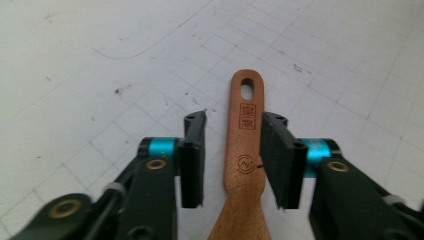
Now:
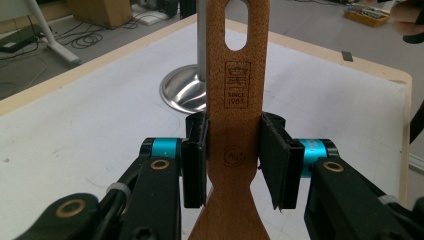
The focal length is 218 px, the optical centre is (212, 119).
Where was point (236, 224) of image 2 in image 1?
moved
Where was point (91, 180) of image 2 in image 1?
[100, 50]
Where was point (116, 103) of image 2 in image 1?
out of view
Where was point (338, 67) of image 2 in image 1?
out of view
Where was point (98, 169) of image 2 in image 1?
[108, 39]
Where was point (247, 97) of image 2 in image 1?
moved
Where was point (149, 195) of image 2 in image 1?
on the gripper
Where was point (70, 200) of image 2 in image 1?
on the gripper
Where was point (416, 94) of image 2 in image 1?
out of view
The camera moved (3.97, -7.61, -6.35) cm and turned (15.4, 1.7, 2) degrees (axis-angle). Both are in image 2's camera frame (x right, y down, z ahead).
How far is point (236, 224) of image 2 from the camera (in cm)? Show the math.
Same point in image 1: it moved, so can't triangulate
Estimated depth ≈ 9.9 cm
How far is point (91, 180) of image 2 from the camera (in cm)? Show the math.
Same point in image 1: (100, 50)
Lens distortion: small
Without the rotation = (100, 50) rotated by (-15.4, -1.7, -2) degrees = (96, 114)
Disparity in y = 114 − 180 = -66 px
Pixels from centre = 114 − 119 = -5 px
Depth = (focal length × move down − pixels from centre × move ahead) ÷ disparity = (218 × (-7.61) − (-5) × (-6.35)) ÷ (-66) = (-1658.98 − 31.75) ÷ (-66) = -1690.73 ÷ (-66) = 25.6 cm
